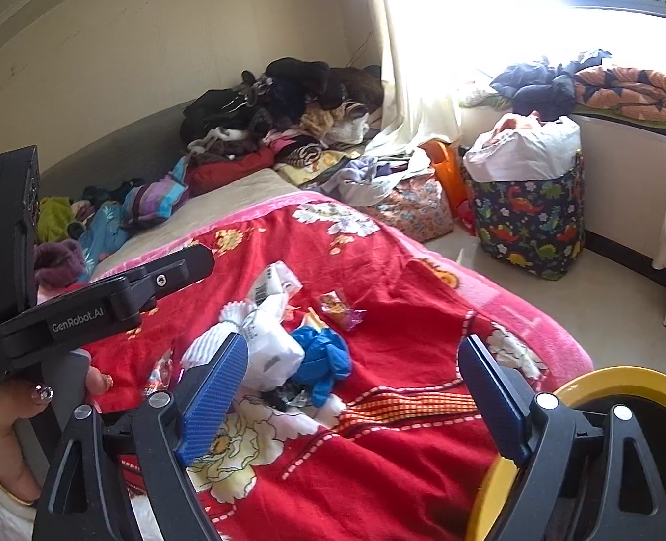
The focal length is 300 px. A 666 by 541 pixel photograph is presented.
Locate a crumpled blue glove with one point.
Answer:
(323,363)

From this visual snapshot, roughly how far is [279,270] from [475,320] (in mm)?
236

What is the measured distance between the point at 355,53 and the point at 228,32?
1100 mm

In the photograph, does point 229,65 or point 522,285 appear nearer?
point 522,285

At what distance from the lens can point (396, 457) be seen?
20.9 cm

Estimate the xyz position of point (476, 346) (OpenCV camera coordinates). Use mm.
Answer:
(52, 28, 99)

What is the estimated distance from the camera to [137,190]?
3.901ft

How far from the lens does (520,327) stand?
29.8cm

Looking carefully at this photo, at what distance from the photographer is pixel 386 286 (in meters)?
0.388

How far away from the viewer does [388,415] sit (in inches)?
9.73

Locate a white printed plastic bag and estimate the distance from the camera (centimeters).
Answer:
(270, 344), 25.2 centimeters

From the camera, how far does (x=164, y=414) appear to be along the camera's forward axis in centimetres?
7.0

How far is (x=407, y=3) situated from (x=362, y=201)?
1.277 m

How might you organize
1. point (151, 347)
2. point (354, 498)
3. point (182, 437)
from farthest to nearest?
point (151, 347) → point (354, 498) → point (182, 437)

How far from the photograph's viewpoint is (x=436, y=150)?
1484 millimetres

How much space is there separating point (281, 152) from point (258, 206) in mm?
943

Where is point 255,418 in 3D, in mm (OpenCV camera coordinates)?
(-76, 142, 259)

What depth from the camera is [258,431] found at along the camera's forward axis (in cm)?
25.2

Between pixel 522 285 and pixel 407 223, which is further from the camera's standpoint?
pixel 407 223
